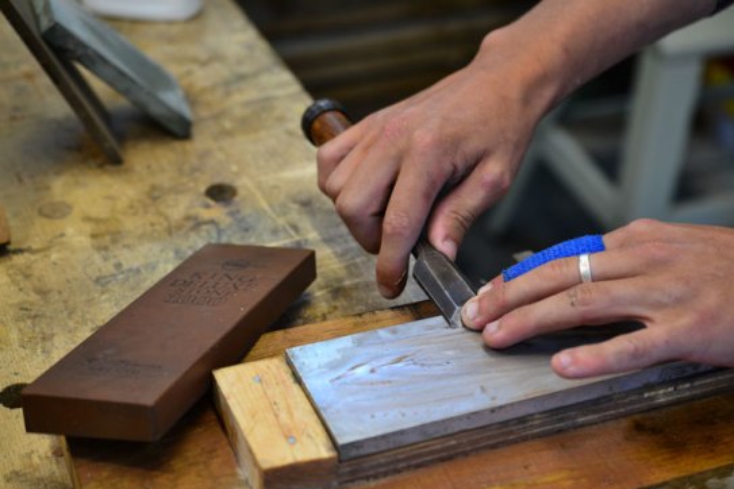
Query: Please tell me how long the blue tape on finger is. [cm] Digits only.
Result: 5
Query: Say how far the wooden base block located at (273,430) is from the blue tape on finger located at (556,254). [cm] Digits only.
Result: 17
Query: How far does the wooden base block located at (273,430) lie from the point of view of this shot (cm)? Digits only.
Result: 67
